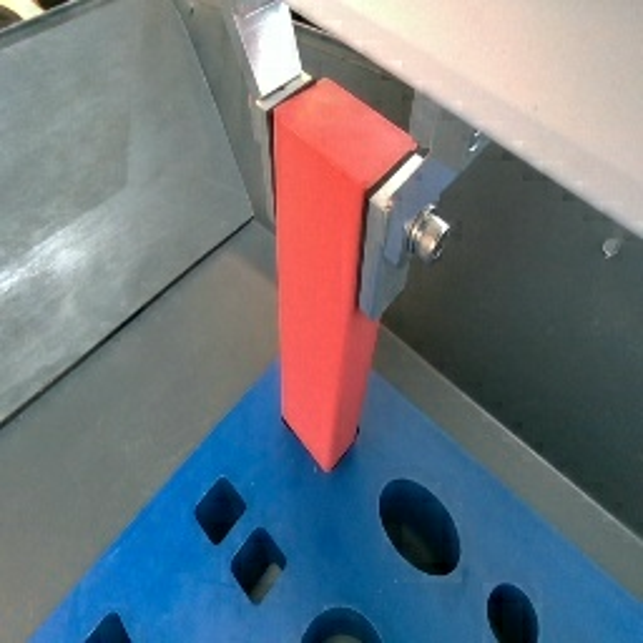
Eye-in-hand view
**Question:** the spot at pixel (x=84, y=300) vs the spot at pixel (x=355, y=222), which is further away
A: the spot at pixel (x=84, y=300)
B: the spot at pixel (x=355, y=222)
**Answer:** A

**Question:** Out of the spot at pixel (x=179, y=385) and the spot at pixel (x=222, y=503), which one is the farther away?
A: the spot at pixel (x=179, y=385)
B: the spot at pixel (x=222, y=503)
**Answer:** A

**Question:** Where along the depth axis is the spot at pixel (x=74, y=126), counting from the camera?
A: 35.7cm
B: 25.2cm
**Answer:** A

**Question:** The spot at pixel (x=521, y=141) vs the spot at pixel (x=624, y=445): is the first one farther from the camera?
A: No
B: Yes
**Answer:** A

